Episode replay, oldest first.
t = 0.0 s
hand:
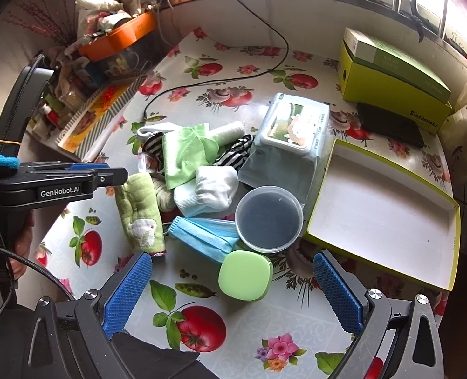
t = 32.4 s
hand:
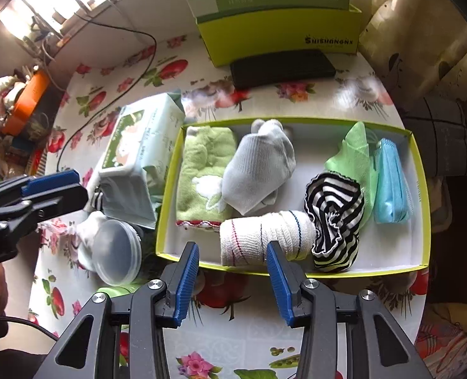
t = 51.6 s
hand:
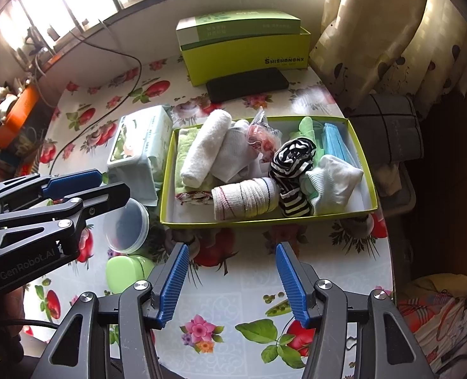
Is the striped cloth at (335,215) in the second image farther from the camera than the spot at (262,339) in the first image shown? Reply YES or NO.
NO
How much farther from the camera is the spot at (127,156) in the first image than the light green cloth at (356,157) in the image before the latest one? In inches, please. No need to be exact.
8 in
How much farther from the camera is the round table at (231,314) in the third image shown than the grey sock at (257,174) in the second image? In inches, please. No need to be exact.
2 in
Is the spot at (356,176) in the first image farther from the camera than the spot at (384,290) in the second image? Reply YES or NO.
YES
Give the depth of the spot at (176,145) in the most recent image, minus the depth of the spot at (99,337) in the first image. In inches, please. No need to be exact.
10 in
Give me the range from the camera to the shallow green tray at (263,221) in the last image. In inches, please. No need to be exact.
9 in
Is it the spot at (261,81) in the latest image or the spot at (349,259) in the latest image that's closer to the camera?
the spot at (349,259) in the latest image
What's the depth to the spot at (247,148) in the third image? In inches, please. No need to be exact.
10 in
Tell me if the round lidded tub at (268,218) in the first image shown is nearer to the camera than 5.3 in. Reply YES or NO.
NO
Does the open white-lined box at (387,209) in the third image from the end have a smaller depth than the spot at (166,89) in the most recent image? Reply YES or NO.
YES
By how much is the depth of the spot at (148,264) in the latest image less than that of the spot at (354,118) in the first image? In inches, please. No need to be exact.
4 in
